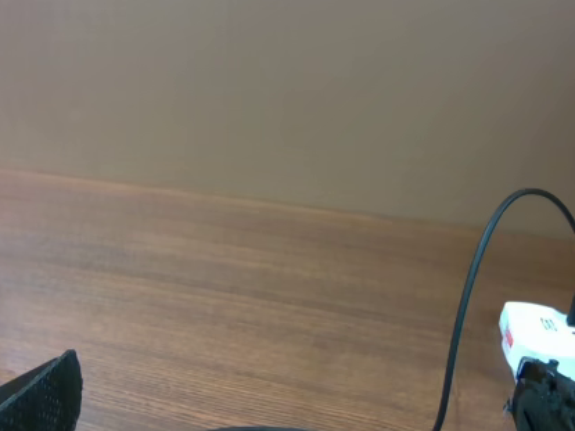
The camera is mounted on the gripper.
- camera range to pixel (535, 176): 0.56 meters.
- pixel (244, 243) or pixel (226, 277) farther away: Pixel (244, 243).
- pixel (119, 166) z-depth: 0.68 meters.
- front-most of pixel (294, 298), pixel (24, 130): Pixel (294, 298).
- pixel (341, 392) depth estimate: 0.33 meters.
